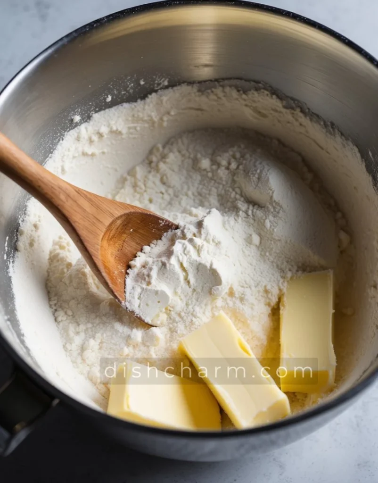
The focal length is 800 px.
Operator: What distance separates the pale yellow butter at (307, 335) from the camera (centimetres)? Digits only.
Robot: 46.8
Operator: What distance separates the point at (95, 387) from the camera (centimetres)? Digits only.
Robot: 46.4
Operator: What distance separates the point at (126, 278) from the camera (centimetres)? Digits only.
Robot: 48.4
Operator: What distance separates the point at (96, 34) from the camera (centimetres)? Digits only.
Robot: 47.5
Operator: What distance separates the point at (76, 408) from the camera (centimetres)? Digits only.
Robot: 38.0
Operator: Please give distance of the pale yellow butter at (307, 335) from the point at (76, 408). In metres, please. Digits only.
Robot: 0.154
